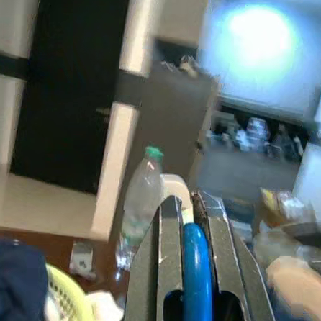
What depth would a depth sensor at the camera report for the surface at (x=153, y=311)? about 0.064 m
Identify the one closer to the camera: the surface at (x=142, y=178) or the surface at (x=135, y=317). the surface at (x=135, y=317)
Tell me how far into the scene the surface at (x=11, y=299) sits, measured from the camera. about 0.350 m
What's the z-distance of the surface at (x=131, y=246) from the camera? about 0.613 m
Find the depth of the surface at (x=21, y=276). about 0.374 m
